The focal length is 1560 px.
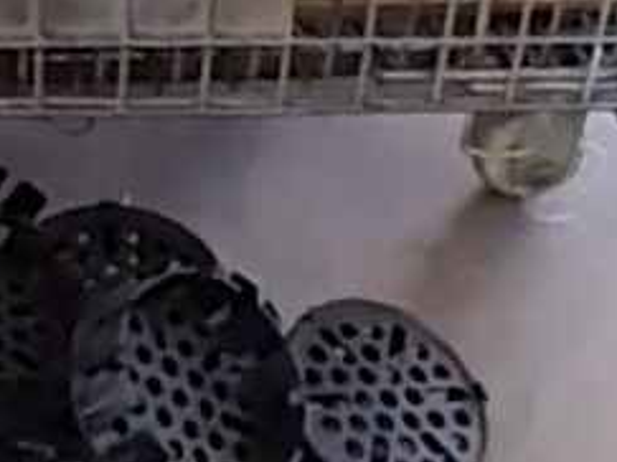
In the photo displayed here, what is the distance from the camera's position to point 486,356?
1.02 metres

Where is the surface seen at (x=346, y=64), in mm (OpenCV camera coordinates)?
(24, -107, 994)

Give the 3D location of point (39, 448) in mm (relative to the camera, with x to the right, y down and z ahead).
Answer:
(-139, 112, 806)

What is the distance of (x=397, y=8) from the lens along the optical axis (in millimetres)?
980

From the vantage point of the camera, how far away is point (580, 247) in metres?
1.11

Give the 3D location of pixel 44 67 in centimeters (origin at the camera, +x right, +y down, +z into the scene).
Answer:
(-16.9, -10.4, 98.3)

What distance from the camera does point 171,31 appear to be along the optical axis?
35.35 inches

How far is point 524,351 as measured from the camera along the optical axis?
1.03 m

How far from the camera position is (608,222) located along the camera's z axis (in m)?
1.13

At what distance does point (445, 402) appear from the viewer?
0.92 metres

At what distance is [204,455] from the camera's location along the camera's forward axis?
0.84 m

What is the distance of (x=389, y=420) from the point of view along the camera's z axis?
0.90 meters
